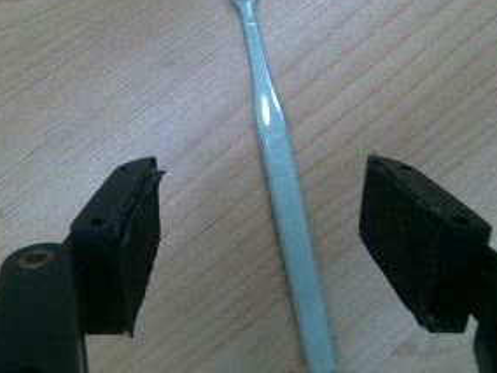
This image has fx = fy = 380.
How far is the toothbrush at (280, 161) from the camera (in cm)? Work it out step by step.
Actual size ≈ 1.2 cm
Opposite edges: (265, 164), (292, 159)
Size in the image = √((292 - 265)² + (164 - 159)²) = 27 px
Distance from the camera = focal length · actual size / size in the image = 380 · 1.2 / 27 = 16.9 cm
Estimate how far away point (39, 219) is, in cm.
16.9
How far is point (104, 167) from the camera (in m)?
0.167
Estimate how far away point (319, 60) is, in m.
0.161
